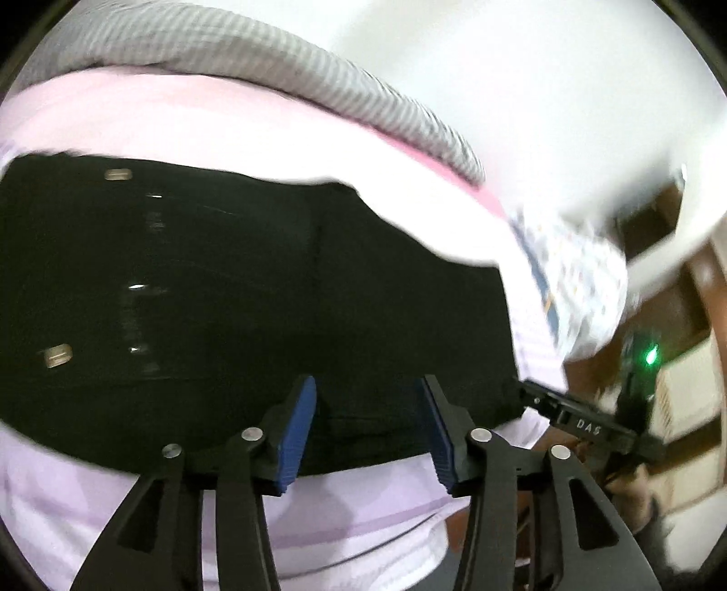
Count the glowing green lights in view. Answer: There is one glowing green light.
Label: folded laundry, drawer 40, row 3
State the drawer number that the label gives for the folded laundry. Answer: The label gives drawer 40.
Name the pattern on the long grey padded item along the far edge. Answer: Thin stripes
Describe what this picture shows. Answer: A black piece of clothing lies spread out on a pink and white bed, with gripper fingers in front and a second handheld gripper off to the right.
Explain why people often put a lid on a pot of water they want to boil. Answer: A lid traps heat, so the water boils sooner.
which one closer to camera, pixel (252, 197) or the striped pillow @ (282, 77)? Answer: pixel (252, 197)
